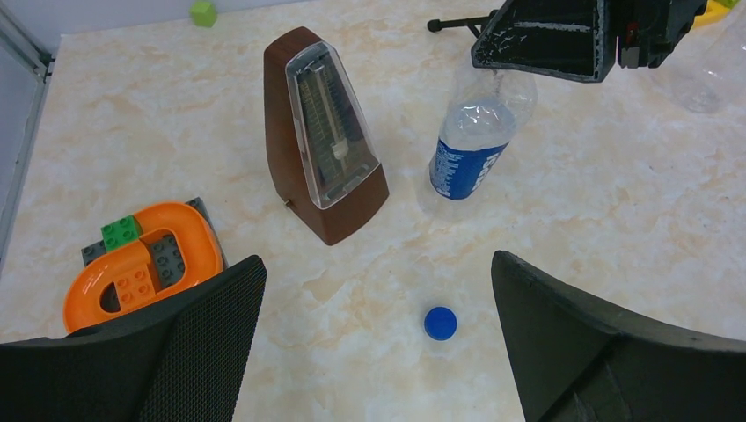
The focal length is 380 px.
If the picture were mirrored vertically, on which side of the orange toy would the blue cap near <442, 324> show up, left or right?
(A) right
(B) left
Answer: (A)
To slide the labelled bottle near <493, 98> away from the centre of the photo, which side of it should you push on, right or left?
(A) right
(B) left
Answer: (B)
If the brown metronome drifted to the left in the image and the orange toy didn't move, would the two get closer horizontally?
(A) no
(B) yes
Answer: (B)
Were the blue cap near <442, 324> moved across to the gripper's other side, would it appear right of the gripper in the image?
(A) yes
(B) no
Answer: (B)
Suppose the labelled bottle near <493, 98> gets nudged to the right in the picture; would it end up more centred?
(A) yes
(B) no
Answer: (B)
